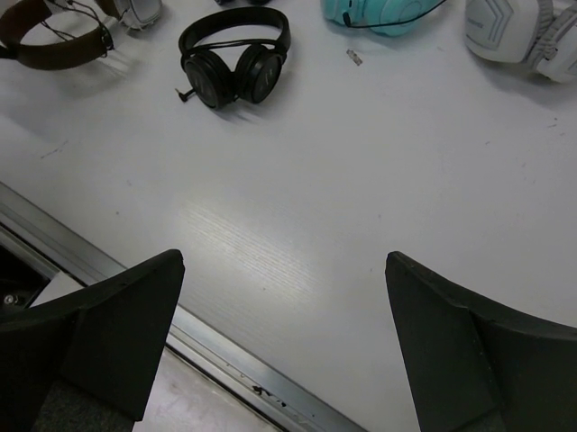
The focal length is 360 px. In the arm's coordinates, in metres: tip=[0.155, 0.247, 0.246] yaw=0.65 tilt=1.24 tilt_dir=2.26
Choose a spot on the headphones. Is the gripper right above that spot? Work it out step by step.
Headphones: at (219, 85)
Where the gripper would land: (318, 313)
Offset right in the image ≈ -0.108 m
Offset up in the image ≈ 0.256 m
Image right, in the arm's axes = (cos(yaw), sin(yaw)) = (cos(0.65), sin(0.65)) = (0.796, 0.605)
Image up, in the arm's axes = (-sin(yaw), cos(yaw)) = (-0.605, 0.796)
Move = offset right * image right + offset up * image up = -0.108 * (0.796, 0.605) + 0.256 * (-0.605, 0.796) = (-0.241, 0.138) m
New position = tip + move = (0.155, 0.247) + (-0.241, 0.138) = (-0.086, 0.385) m
Length of the move = sqrt((-0.241)^2 + 0.138^2) = 0.278 m
Lined up (within 0.02 m)? 0.278 >= 0.02, so no
